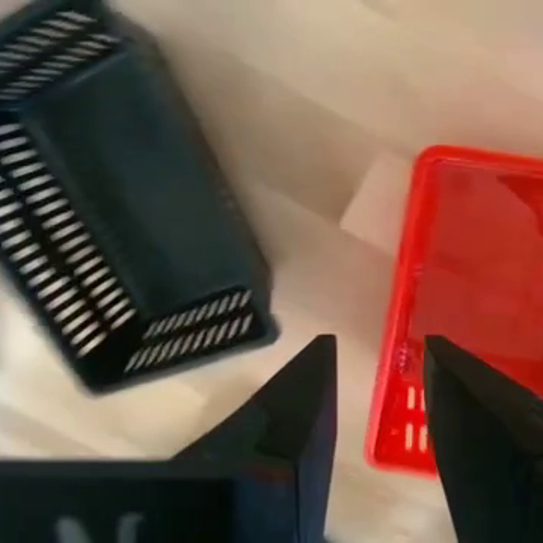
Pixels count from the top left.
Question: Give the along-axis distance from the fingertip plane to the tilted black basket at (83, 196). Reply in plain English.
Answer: Looking down the gripper's axis, the fingertips are behind the tilted black basket at (83, 196) by 14.8 centimetres.

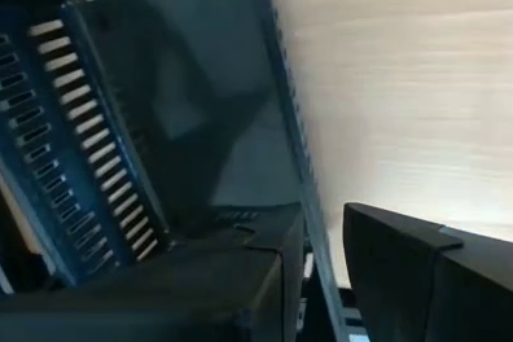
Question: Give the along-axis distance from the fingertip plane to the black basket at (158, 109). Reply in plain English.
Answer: Looking down the gripper's axis, the fingertips are behind the black basket at (158, 109) by 9.1 centimetres.

